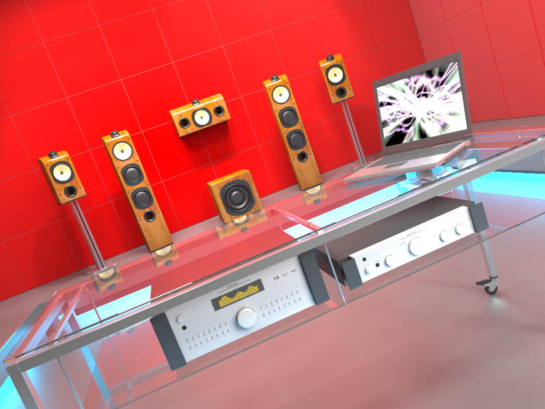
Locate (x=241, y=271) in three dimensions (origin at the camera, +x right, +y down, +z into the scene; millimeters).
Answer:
(-74, 161, 1126)

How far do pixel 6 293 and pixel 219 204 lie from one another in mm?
2128

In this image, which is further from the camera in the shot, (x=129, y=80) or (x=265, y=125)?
(x=265, y=125)

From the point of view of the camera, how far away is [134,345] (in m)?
1.44

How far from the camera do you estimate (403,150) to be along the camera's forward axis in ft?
5.47

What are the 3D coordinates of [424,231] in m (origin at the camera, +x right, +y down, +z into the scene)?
(0.41, 0.07, 1.28)

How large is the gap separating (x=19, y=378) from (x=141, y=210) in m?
2.96

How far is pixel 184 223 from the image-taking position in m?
4.57

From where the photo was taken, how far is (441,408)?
55.9 inches

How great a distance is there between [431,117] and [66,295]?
4.26 ft

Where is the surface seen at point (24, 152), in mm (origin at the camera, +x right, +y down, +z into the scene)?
(-2197, -460, 4186)

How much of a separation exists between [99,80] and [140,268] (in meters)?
3.33

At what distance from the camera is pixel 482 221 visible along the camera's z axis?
1.30m

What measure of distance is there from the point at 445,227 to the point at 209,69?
3.62m

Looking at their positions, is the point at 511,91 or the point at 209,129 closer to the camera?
the point at 511,91

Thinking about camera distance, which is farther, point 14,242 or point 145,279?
point 14,242

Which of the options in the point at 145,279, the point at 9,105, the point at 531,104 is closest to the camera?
the point at 145,279

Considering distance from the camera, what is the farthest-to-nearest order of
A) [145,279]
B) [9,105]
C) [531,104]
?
[9,105], [531,104], [145,279]

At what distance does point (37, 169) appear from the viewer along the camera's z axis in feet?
13.9

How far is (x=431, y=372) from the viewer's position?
1596mm

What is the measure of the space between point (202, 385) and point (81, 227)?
90.7 inches

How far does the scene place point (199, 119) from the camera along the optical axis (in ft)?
14.1

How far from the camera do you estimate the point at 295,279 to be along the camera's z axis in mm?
1207
